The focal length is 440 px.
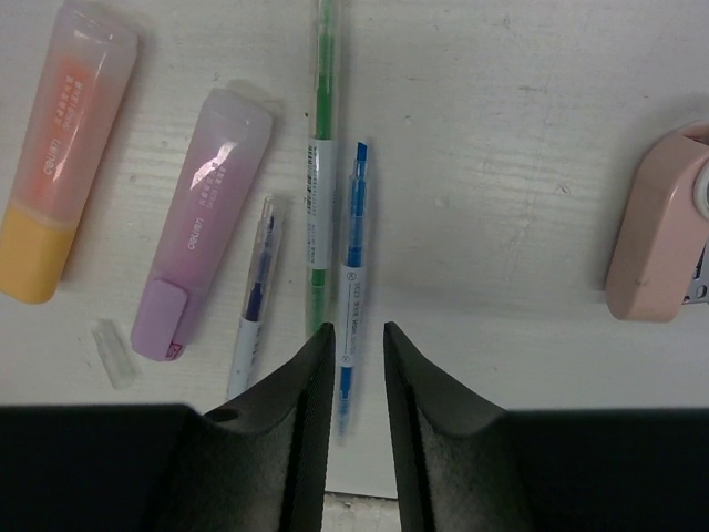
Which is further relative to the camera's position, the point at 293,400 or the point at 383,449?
the point at 383,449

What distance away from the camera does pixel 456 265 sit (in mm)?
168

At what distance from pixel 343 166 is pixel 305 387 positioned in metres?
0.09

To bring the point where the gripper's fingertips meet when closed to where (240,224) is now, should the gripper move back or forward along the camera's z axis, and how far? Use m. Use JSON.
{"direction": "forward", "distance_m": 0.020}

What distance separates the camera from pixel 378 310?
181 mm

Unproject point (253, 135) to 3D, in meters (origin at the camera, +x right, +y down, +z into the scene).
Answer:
(-0.037, -0.046, 0.148)

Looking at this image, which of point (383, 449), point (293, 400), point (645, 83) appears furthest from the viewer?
point (383, 449)

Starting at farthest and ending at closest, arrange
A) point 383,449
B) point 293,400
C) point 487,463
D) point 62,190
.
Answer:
point 383,449, point 62,190, point 293,400, point 487,463

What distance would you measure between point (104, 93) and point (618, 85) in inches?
6.46

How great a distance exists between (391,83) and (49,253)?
142 mm

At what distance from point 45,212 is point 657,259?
0.688 ft

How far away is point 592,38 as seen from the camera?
0.13 m

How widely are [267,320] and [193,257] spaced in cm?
4.3

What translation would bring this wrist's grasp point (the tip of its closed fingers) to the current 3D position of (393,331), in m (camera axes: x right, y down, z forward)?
(0.011, 0.000, -0.016)

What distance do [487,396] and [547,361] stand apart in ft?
0.10

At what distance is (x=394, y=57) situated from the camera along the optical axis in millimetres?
136

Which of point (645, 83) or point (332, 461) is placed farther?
point (332, 461)

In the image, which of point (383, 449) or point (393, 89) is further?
point (383, 449)

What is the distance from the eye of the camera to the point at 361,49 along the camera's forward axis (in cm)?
13.6

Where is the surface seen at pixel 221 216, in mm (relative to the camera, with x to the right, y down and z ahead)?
(-51, -20, 157)

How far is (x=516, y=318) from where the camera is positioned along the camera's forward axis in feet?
0.58

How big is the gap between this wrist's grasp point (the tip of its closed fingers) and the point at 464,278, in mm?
49

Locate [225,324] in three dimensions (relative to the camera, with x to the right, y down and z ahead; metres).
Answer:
(-0.061, 0.023, 0.192)

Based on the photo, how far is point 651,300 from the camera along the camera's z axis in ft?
0.47

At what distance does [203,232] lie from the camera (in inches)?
6.22

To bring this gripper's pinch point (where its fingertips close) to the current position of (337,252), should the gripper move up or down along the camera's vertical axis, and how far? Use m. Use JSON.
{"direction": "up", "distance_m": 0.026}

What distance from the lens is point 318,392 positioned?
108mm
